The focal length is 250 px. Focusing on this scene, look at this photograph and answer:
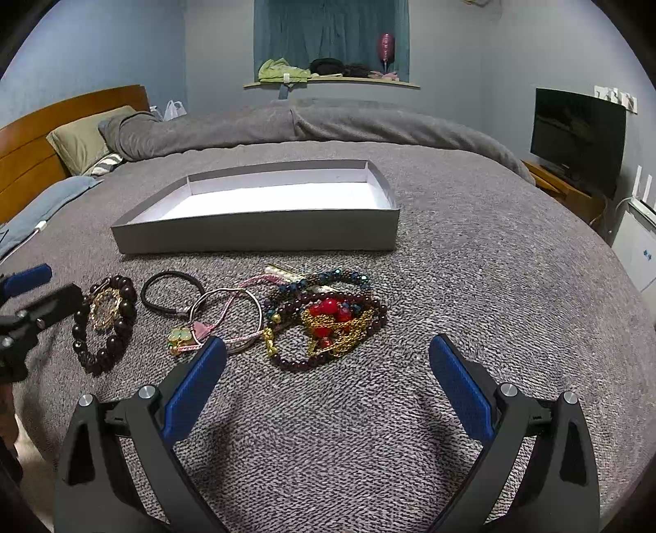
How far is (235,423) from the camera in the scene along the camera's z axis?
10.9 centimetres

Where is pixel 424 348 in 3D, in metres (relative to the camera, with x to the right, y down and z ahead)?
(0.059, 0.048, 0.137)

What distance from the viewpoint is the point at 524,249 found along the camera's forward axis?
0.20 metres

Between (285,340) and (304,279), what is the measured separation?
0.04 meters

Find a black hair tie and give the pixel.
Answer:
(172, 293)

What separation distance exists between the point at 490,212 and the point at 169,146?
1.11 m

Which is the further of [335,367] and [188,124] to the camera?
[188,124]

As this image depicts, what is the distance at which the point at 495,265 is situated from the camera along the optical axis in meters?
0.18

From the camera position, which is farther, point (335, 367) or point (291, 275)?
point (291, 275)

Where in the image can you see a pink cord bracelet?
[230,316]

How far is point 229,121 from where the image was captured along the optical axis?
796 mm

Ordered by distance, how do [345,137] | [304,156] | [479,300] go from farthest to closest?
[345,137], [304,156], [479,300]

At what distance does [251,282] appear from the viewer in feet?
0.58

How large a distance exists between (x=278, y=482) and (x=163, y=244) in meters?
0.22

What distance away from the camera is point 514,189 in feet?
1.21

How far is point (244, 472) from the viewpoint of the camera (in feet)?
0.29

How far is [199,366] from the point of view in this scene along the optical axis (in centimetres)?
8.0

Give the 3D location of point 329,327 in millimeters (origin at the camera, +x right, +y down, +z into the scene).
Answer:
(3, 34, 144)

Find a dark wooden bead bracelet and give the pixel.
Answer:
(123, 324)

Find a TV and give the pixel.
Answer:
(578, 140)

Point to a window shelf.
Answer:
(369, 80)

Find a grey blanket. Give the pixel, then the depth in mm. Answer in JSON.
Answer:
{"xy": [472, 287], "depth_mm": 168}

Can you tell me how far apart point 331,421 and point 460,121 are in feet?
8.72
